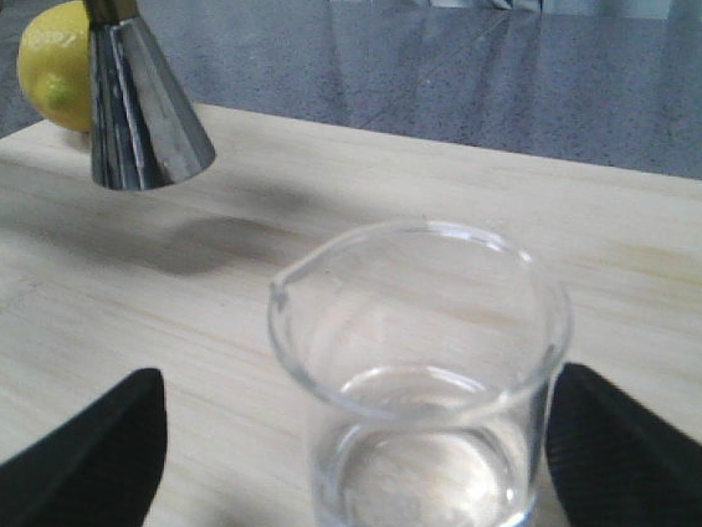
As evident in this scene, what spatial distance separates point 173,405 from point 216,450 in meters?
0.022

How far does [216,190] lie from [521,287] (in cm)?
14.2

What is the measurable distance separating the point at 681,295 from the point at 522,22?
408mm

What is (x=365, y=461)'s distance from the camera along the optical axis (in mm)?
144

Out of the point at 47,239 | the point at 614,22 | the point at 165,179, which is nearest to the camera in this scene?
the point at 165,179

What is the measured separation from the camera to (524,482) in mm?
138

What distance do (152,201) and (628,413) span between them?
0.714 ft

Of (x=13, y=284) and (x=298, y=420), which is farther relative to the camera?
(x=13, y=284)

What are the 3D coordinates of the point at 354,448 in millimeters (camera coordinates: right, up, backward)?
(1, -44, -148)

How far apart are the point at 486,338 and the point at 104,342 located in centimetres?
11.6

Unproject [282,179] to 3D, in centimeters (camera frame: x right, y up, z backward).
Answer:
(-3.1, 3.8, -27.4)

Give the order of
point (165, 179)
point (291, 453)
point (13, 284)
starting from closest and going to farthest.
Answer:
point (291, 453) < point (165, 179) < point (13, 284)

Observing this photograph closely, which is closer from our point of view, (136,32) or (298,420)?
(298,420)

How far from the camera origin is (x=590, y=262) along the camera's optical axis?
0.665 ft

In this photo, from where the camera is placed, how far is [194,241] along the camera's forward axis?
236 millimetres

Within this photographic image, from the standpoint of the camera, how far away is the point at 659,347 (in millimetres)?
168

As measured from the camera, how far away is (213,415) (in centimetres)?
16.4

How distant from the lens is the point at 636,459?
0.087 m

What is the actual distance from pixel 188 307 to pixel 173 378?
0.032 m

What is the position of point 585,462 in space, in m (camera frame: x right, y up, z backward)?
(0.039, -0.033, -0.103)

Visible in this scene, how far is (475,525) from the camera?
0.130 metres

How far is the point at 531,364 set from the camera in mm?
166

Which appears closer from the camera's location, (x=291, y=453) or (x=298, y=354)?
(x=291, y=453)
